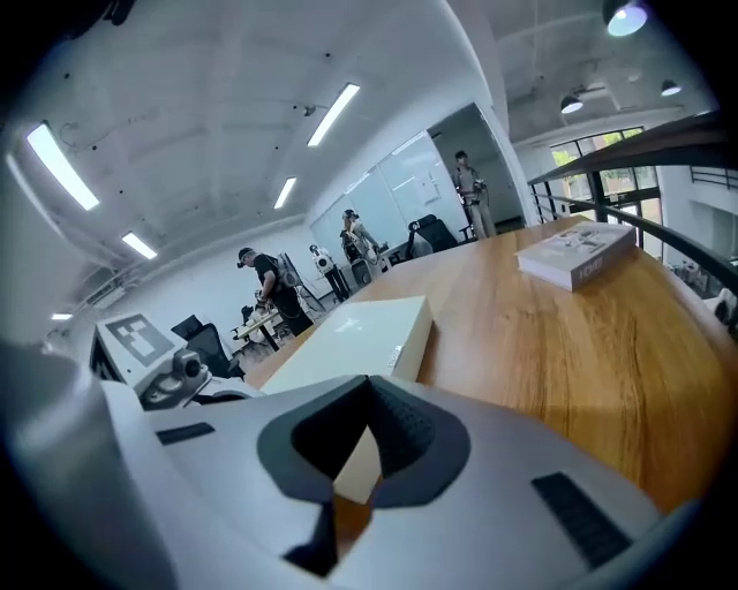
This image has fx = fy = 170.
Prompt: Which of these is closer to the viewer: pixel column 477, row 231 or pixel column 403, row 218? Reply in plain English.
Response: Pixel column 477, row 231 sits closer.

Prompt: Which of these is closer to the viewer: pixel column 473, row 202 or pixel column 409, row 282? Reply in plain English.
Response: Pixel column 409, row 282 sits closer.

Prompt: Which of these is closer to the viewer: pixel column 339, row 232 or pixel column 355, row 131? Reply in plain English.
Response: Pixel column 355, row 131 sits closer.

Prompt: Give an estimate of the distance between pixel column 273, row 166 and pixel column 477, row 231. Reply in plain English.
Response: Around 4.36 m, point to point.

Prompt: What depth does the camera see pixel column 273, row 166 at? Reply in plain English.
Response: It's 3.10 m away.

